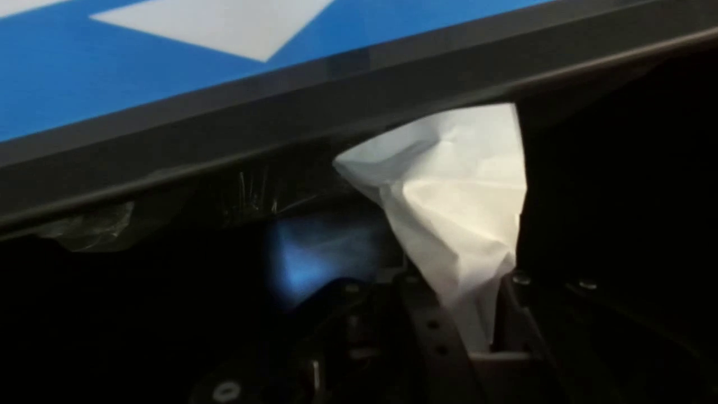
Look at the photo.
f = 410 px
Input: How far off is the crumpled white paper near <465, 186> from whoever took this picture in millimetres? Roughly is fine.
Output: 127 mm
Input: Is distance camera to the spot at <216, 170> smaller than 210 mm? Return a boolean.
Output: true
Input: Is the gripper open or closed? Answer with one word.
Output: Closed
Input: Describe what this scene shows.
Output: A dark gripper holds a crumpled piece of white paper in front of a very dark opening. Above it is a slanted dark edge, with a blue surface bearing white shapes beyond. Some clear, shiny plastic-like material is faintly visible under the edge at the left.
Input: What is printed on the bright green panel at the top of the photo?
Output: The panel is blue, with white shapes on it.
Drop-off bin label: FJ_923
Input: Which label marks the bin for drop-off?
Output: The drop-off bin is labelled FJ_923.
